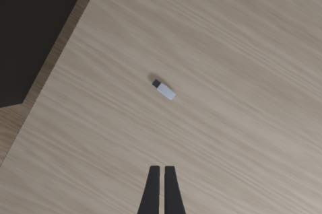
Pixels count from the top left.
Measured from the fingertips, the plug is 0.301 metres away.
